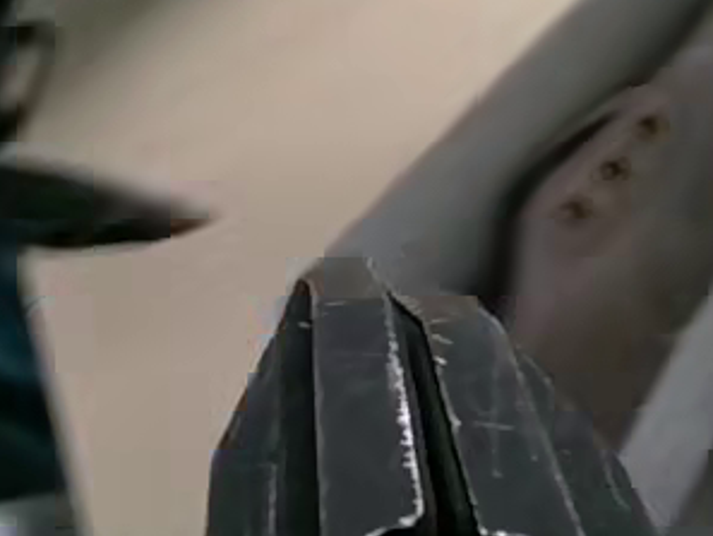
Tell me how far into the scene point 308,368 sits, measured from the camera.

Approx. 7.4 cm

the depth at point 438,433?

Approx. 7.0 cm

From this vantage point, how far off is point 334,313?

Approx. 7.8 cm

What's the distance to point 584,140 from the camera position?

Approx. 26.2 cm

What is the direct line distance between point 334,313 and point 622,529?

Approx. 2.7 cm

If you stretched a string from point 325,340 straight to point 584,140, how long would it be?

Approx. 20.2 cm

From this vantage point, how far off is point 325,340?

Approx. 7.4 cm

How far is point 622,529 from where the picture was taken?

Approx. 6.4 cm

